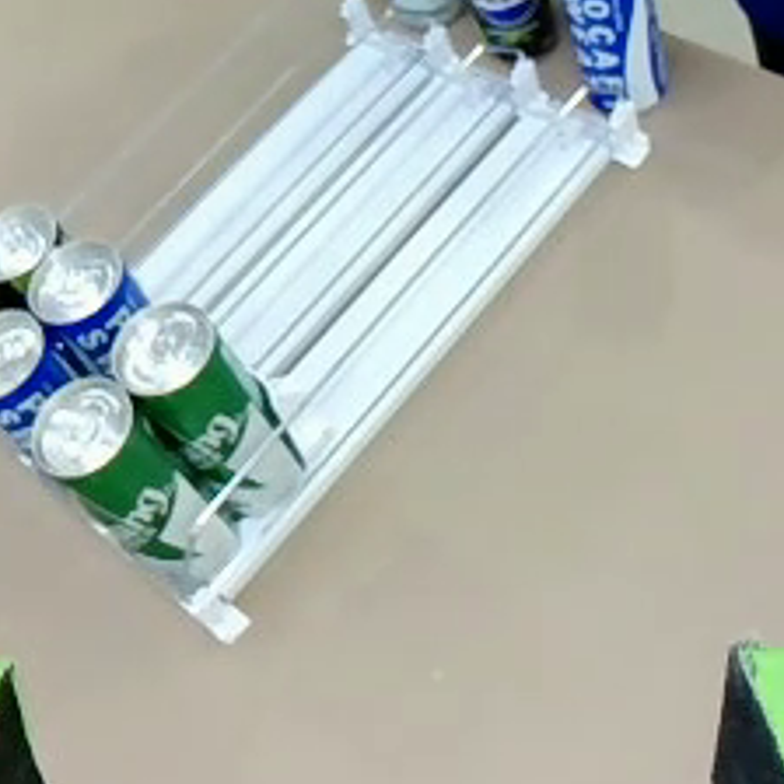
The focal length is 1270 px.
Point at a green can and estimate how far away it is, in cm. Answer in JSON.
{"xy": [180, 372], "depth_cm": 56.8}
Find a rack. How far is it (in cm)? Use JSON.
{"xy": [383, 176], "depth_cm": 79.3}
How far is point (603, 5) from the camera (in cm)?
70.3
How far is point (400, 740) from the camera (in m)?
0.58
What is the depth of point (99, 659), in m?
0.65
